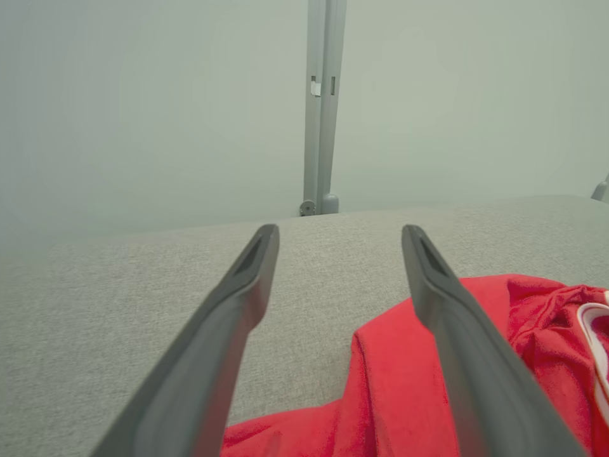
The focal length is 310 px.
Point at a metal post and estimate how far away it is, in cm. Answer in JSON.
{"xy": [321, 108], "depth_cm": 62.2}
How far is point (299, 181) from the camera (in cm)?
67.4
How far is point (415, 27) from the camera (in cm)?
59.7
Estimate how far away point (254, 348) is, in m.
0.21
